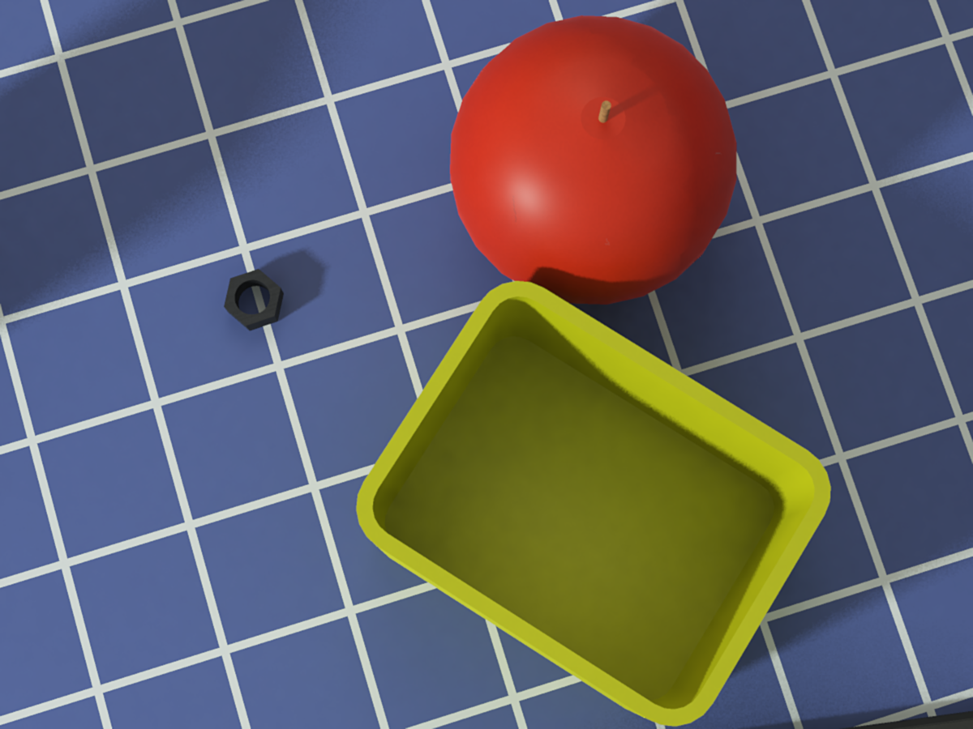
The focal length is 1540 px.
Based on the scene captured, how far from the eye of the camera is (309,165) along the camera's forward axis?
0.493m

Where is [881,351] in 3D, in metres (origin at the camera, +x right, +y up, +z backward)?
(0.124, 0.004, -0.483)

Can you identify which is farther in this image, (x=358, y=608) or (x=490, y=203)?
(x=358, y=608)

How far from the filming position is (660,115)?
41.7cm

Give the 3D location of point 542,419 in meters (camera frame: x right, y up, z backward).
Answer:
(0.017, -0.017, -0.476)

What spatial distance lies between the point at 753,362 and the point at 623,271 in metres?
0.074

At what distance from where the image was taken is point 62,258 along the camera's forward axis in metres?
0.487

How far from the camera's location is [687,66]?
1.411 ft

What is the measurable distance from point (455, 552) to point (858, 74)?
0.664 feet

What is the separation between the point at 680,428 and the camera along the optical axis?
1.532 feet

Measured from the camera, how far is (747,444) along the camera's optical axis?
432mm

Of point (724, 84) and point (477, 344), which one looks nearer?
point (477, 344)

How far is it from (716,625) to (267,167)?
20.1 centimetres

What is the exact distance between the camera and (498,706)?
463mm

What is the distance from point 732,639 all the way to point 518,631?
0.057m

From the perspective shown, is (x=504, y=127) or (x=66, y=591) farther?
(x=66, y=591)

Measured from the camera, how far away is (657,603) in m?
0.466

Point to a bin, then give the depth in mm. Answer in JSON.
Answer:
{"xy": [594, 503], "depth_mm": 471}
